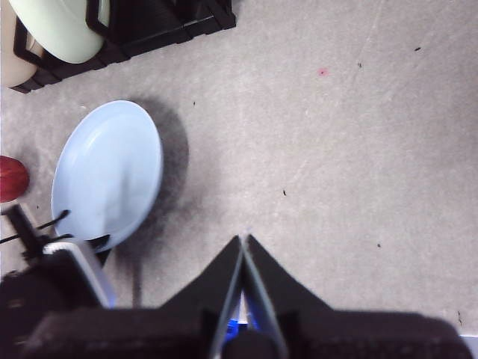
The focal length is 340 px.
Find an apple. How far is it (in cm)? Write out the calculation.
Position in the image: (11, 179)
Opposite edges: (14, 159), (14, 199)
Apparent span = 199 - 159 = 40 px
True span ~ 5.9 cm
Depth = focal length * true span / apparent span = 340 * 5.9 / 40 = 50.2 cm
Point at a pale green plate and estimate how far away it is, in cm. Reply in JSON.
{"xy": [56, 26], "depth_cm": 36.7}
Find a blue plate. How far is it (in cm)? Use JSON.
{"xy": [107, 171], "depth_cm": 46.1}
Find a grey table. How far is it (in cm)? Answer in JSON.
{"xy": [336, 149], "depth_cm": 33.4}
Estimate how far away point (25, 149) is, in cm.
54.4
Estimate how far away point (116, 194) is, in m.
0.448
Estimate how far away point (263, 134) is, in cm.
37.0
